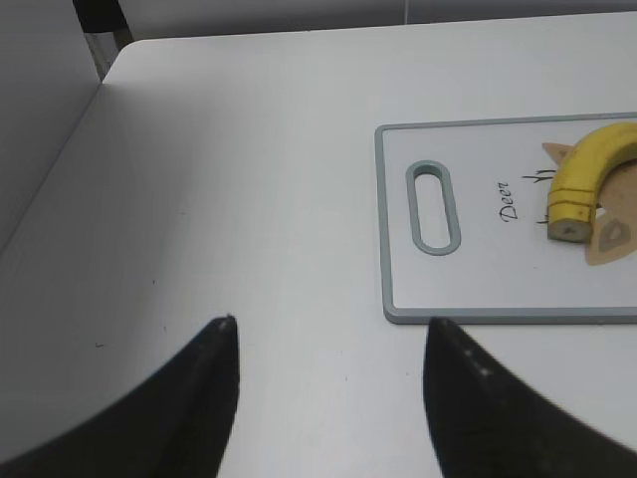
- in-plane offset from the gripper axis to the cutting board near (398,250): 6.1 centimeters to the right, then 9.4 centimeters down
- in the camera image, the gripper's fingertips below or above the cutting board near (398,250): below
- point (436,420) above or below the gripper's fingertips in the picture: below
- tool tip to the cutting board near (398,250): 29.9 centimeters
